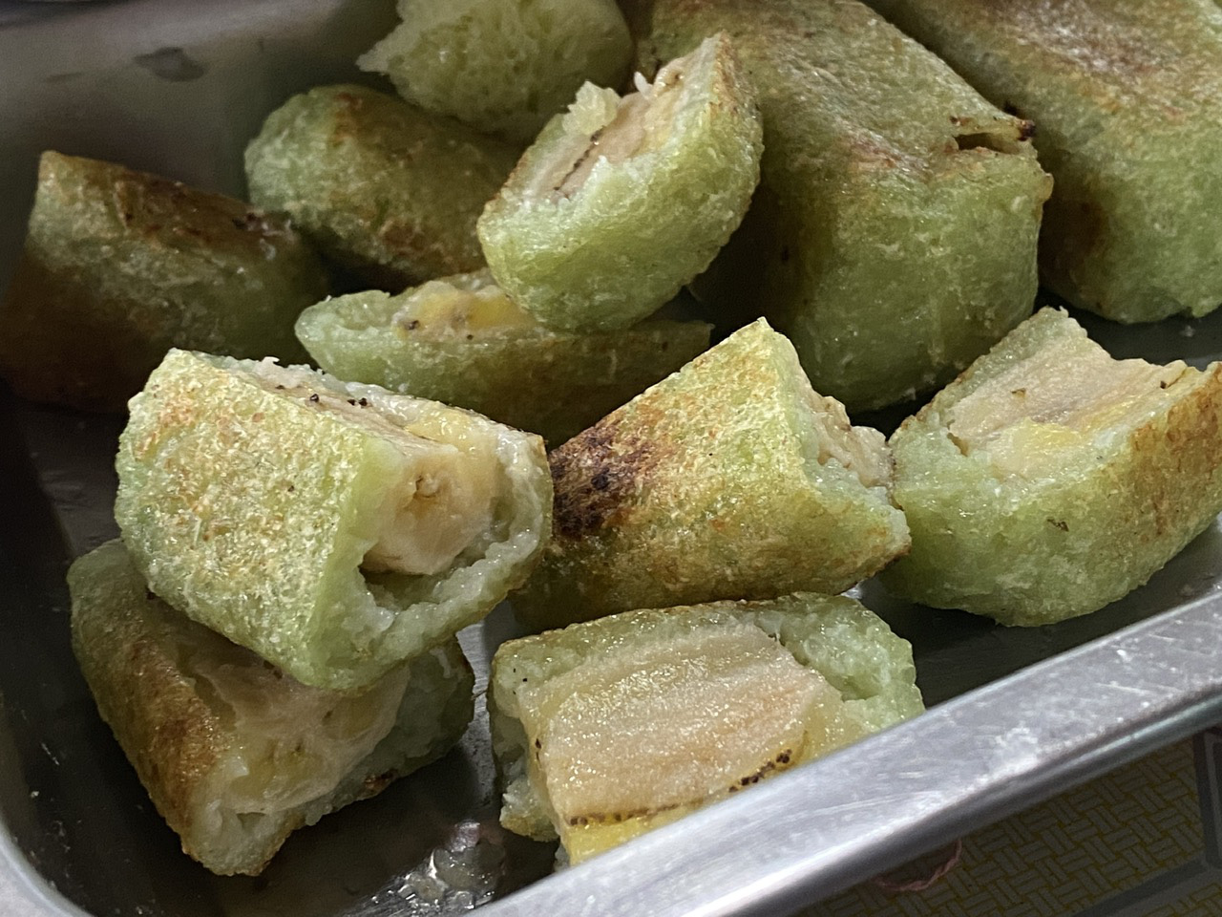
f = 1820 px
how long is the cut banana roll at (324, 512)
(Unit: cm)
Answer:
about 5.0 cm
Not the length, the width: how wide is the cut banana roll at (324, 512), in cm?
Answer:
about 3.4 cm
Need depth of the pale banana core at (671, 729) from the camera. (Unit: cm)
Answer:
about 20.8 cm
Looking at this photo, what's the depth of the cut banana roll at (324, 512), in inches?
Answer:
about 8.0 in
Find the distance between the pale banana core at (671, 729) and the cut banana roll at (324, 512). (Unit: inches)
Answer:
about 1.8 in
